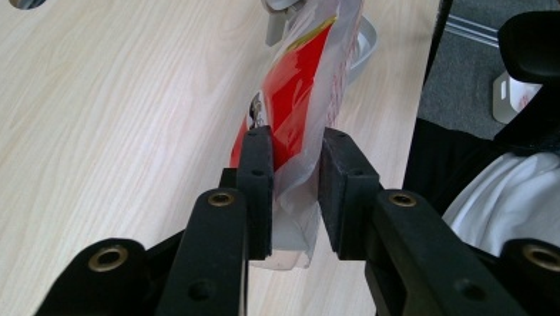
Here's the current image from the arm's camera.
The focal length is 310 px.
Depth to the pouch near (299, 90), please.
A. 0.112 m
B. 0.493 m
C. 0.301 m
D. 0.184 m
A.
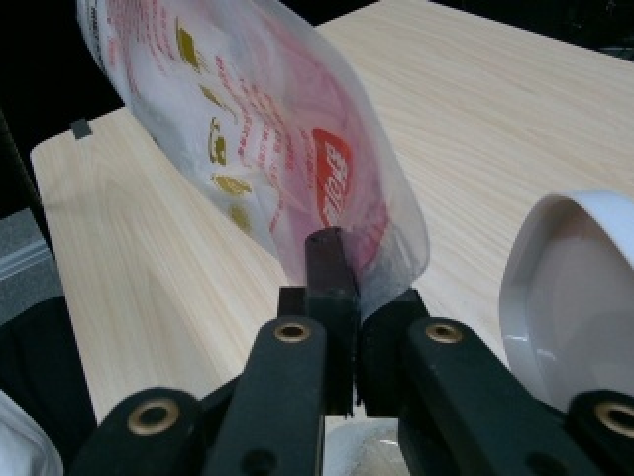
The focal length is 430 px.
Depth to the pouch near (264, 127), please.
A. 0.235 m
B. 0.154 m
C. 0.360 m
B.
